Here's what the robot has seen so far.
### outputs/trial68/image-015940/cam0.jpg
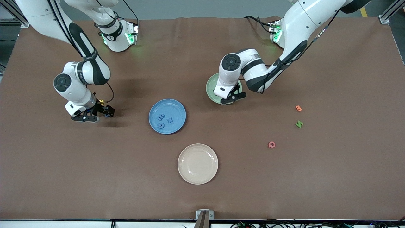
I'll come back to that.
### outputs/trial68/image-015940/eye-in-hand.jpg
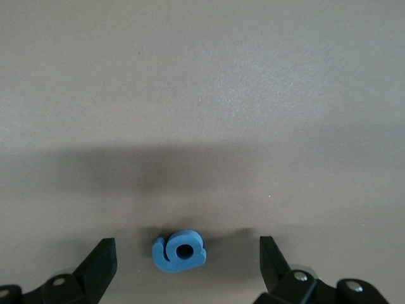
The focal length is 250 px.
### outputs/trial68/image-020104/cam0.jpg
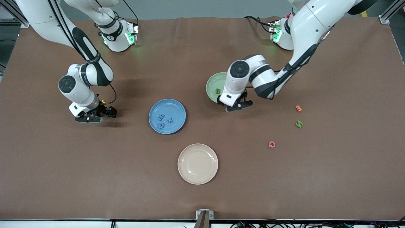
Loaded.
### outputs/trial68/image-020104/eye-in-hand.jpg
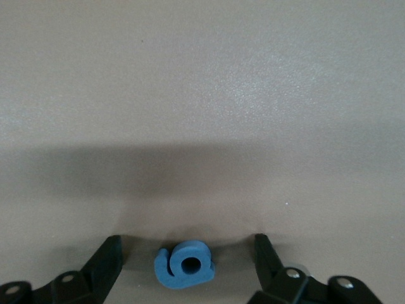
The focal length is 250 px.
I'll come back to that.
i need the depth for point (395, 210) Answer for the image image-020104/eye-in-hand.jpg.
143 millimeters
